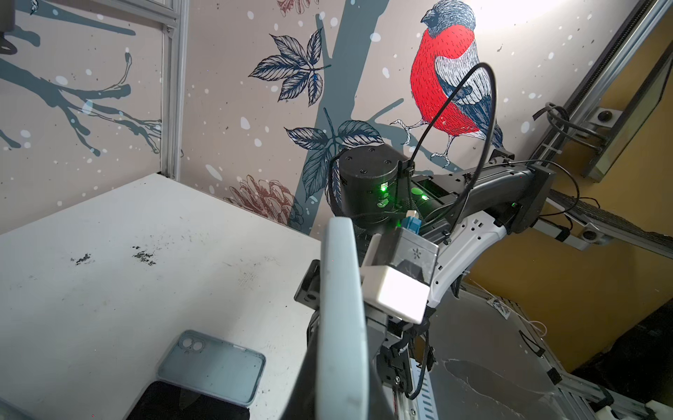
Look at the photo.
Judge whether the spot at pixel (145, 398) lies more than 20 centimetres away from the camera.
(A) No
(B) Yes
B
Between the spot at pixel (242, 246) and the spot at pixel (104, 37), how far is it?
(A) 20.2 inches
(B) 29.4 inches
A
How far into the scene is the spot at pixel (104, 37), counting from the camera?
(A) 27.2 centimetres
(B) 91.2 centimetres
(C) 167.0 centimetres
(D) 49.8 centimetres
D
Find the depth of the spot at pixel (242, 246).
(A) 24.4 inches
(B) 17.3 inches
A
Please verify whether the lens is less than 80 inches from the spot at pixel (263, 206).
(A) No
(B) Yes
B
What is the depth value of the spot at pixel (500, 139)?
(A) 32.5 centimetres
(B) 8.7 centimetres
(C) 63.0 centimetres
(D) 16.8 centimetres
C
